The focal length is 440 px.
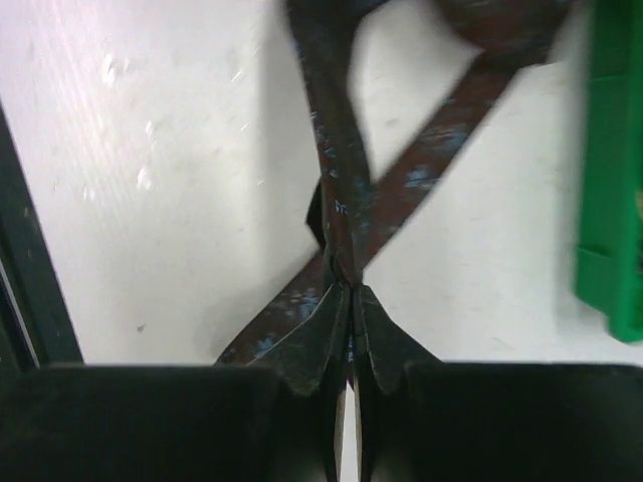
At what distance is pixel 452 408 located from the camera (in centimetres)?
3.3

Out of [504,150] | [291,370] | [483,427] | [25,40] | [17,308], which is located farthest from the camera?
[504,150]

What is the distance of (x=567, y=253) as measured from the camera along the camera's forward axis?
0.339 metres

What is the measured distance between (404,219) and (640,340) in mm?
193

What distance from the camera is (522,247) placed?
0.330m

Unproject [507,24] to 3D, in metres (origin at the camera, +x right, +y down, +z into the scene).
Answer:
(0.125, -0.145, 0.280)

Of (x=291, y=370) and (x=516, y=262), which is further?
(x=516, y=262)

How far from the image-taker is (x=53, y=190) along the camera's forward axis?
265 millimetres

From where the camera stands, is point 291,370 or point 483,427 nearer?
point 483,427

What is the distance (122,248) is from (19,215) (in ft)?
0.188

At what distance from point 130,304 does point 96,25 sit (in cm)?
16.4

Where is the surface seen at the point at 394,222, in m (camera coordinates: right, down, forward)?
(0.051, -0.013, 0.303)

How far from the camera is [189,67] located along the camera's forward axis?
26.3cm

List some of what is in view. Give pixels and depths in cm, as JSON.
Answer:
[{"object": "green bin", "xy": [604, 201], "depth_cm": 29.8}]

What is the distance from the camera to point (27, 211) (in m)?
0.266

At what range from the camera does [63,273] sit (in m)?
0.275

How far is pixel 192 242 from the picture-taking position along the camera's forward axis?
28.5 cm

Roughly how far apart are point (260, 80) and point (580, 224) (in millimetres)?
265
